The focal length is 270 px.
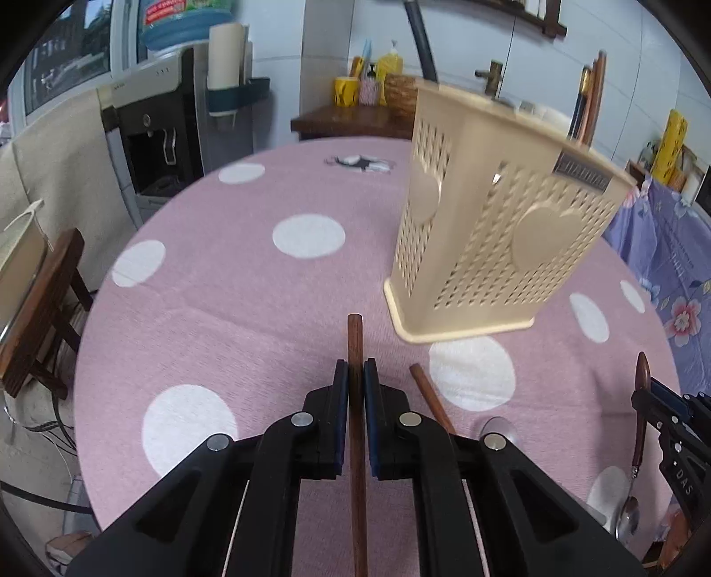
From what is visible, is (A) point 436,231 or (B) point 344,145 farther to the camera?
(B) point 344,145

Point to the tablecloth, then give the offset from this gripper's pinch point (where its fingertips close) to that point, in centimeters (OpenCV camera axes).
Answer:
(249,302), offset (-8.1, -3.1, 6.5)

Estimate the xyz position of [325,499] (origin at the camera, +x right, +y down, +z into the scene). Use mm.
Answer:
(-17, 107, 115)

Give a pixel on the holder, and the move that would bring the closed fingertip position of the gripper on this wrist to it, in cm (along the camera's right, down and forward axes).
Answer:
(502, 231), offset (6.9, -6.6, -1.8)

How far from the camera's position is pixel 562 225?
113 millimetres

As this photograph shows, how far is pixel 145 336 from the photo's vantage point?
163mm

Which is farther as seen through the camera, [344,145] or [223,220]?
[344,145]

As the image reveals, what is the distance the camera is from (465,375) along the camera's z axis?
17.1 centimetres

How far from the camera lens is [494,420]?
0.150 m

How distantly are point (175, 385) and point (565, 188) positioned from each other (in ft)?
0.826

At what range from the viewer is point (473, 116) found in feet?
0.241

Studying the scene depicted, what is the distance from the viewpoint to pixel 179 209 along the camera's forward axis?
0.274 meters

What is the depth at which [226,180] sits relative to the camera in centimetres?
32.4

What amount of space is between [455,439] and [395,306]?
0.135 meters

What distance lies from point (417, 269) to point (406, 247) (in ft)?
0.070

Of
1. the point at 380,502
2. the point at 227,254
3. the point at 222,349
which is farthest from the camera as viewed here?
the point at 227,254

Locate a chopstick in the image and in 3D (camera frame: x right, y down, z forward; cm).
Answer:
(355, 426), at (0.0, 5.7, 11.2)

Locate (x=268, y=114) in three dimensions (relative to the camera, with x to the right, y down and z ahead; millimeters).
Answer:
(-258, -541, 640)

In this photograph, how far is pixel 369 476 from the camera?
12.6 cm
